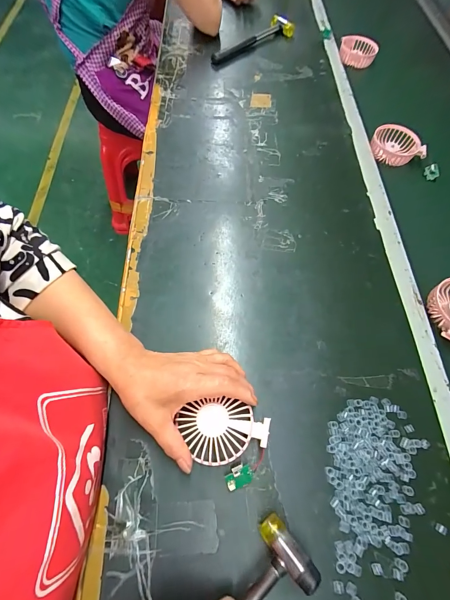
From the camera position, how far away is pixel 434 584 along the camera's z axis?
281mm

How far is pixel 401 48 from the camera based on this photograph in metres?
1.154

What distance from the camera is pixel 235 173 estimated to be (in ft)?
1.655

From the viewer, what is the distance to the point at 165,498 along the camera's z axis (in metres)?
0.307

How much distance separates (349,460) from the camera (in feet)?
1.058

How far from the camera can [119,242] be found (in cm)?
125.4

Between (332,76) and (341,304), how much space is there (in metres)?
0.569

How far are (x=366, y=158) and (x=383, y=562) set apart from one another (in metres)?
0.590

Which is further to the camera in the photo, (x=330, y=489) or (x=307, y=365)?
(x=307, y=365)

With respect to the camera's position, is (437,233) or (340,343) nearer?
(340,343)

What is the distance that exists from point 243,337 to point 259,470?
15.4 centimetres

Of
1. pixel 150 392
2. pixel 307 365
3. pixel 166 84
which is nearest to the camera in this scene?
pixel 150 392

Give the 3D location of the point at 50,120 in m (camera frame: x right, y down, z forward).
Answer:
(-0.901, -0.926, 1.482)

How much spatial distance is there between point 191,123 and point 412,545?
69.7 cm

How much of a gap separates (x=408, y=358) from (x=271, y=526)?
0.853 ft

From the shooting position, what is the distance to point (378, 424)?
1.113 feet

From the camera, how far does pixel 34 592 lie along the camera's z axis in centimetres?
20.2

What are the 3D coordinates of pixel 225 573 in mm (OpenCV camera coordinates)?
(1, 270, 284)

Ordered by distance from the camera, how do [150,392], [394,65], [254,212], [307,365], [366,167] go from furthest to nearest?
[394,65], [366,167], [254,212], [307,365], [150,392]

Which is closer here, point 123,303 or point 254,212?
point 123,303

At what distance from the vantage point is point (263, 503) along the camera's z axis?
30.7 centimetres

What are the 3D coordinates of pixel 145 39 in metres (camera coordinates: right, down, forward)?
(-0.202, -0.664, 0.732)

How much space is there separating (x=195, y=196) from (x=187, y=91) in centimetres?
27.9
